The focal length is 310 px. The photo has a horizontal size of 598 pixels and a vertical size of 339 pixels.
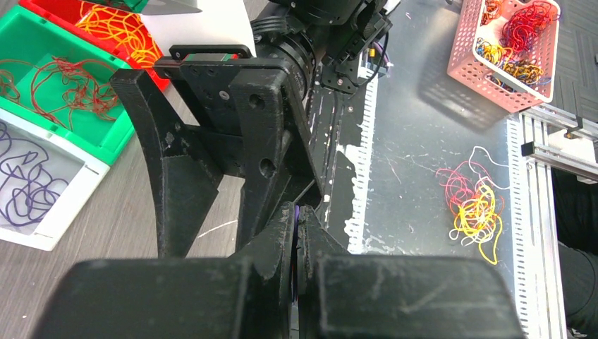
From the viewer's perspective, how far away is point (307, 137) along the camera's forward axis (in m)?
0.161

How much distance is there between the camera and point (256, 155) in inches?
5.79

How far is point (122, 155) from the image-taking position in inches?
17.16

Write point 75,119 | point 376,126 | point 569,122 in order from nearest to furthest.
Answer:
point 75,119
point 376,126
point 569,122

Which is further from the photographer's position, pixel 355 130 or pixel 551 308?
pixel 551 308

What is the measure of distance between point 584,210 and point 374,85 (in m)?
0.672

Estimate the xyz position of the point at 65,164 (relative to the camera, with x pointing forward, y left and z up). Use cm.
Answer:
(40.5, 31.3, 1.0)

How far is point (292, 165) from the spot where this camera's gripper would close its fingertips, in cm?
3.5

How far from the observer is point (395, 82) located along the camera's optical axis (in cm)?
62.3

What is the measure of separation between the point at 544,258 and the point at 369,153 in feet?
1.446

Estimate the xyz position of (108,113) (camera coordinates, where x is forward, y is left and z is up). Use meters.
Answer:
(0.438, 0.276, 0.084)

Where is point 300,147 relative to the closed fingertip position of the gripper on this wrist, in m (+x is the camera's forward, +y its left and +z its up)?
(0.012, -0.004, 0.031)

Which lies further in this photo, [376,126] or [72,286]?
[376,126]

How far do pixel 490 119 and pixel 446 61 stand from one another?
0.164m

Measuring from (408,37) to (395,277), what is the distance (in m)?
0.740

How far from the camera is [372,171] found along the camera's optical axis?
0.553 m

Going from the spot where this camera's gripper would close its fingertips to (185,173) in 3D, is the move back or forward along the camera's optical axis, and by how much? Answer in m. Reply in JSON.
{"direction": "forward", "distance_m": 0.041}

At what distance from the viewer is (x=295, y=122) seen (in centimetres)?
14.6

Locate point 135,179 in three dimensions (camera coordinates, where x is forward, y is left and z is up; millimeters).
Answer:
(434, 233, -12)

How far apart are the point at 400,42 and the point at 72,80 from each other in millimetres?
608

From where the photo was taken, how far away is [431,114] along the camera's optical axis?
2.068 feet

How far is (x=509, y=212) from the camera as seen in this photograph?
62.7cm

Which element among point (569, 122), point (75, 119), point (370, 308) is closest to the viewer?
point (370, 308)

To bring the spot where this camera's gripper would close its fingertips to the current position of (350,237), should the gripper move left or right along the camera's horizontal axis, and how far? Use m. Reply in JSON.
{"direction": "right", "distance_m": 0.089}

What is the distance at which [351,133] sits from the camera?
559 millimetres

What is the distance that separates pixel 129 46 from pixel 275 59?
0.430 meters

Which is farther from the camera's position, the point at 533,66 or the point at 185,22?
the point at 533,66
